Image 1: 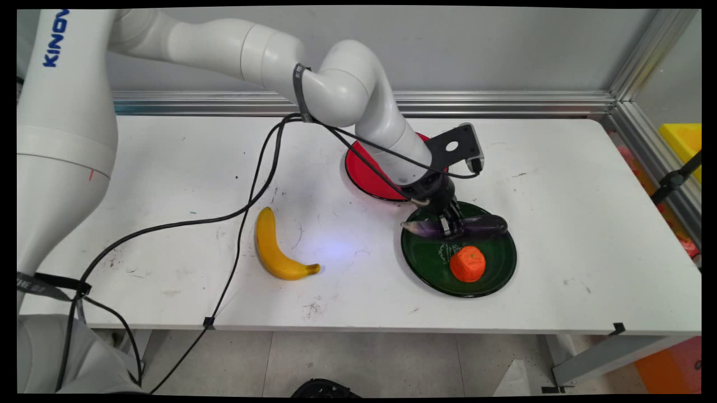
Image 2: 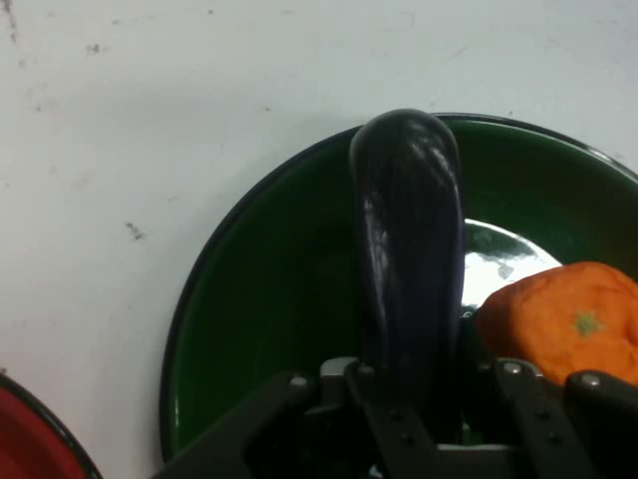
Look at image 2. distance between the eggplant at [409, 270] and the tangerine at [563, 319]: 7.5 centimetres
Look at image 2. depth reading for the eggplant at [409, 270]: 15.9 centimetres
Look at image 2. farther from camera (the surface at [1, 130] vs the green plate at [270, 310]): the surface at [1, 130]
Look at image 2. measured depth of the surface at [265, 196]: 24.0 centimetres
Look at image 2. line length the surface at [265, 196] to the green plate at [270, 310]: 4.6 centimetres
